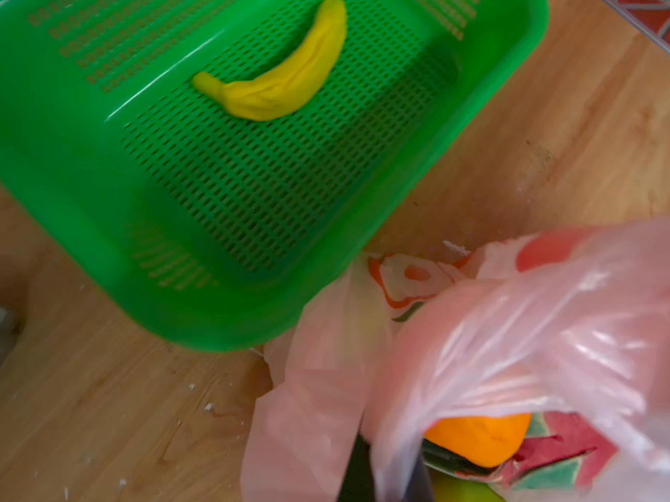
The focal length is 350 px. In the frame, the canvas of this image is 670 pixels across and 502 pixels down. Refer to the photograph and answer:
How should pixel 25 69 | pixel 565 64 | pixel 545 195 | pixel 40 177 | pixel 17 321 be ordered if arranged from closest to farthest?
pixel 40 177, pixel 25 69, pixel 17 321, pixel 545 195, pixel 565 64

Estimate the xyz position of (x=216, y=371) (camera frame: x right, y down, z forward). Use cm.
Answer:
(-8.5, 8.3, 28.1)

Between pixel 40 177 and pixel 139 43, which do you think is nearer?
pixel 40 177

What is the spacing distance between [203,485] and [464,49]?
0.414m

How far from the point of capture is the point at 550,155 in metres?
0.328

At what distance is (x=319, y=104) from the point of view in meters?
0.323

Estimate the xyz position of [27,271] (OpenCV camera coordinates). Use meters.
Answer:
(-0.222, 0.012, 0.289)

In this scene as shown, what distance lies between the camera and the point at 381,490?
0.067 meters

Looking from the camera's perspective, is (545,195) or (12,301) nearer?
(12,301)

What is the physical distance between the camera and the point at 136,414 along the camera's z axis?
274 millimetres

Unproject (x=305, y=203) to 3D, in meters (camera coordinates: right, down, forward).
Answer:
(-0.024, -0.040, 0.305)

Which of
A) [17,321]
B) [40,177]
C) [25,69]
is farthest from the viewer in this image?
[17,321]

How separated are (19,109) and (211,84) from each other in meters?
0.124

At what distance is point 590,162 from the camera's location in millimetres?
329

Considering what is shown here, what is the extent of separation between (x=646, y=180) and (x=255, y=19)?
437mm

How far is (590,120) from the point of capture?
33.8 centimetres

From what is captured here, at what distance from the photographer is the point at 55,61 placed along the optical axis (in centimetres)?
27.0

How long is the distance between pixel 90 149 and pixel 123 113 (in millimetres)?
41

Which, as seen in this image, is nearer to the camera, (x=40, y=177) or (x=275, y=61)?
(x=40, y=177)

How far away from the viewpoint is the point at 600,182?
0.325 meters

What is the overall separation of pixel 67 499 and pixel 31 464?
32mm

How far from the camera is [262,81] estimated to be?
0.291m

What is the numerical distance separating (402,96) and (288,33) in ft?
0.416
